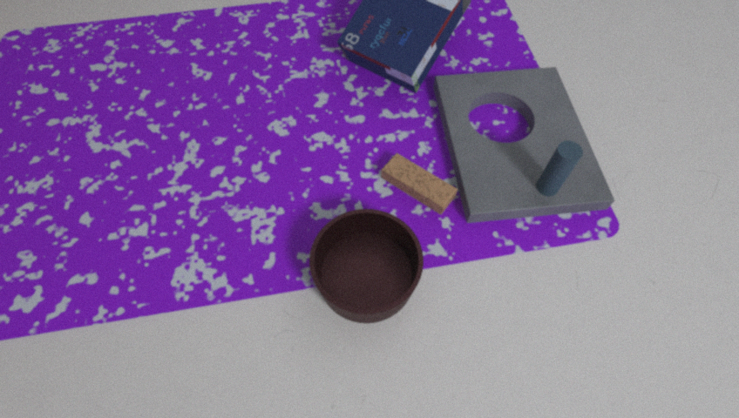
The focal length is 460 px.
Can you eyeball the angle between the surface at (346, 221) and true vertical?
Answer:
About 6°
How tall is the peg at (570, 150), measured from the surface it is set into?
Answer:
About 0.042 m
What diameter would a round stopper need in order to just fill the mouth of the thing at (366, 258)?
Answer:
About 0.062 m
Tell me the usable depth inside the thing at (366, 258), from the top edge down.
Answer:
About 0.023 m
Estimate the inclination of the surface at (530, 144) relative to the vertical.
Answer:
About 90°
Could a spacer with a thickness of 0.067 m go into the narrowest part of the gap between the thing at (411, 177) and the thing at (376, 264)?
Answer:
Nope
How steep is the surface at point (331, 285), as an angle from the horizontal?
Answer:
About 0°
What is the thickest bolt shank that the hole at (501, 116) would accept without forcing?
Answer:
About 0.050 m
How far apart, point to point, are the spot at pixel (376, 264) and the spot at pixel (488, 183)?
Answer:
About 0.097 m
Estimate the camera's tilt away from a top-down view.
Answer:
About 30°
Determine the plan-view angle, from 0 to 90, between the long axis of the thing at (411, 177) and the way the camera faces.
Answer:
About 54°
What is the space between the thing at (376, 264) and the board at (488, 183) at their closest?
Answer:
About 0.047 m
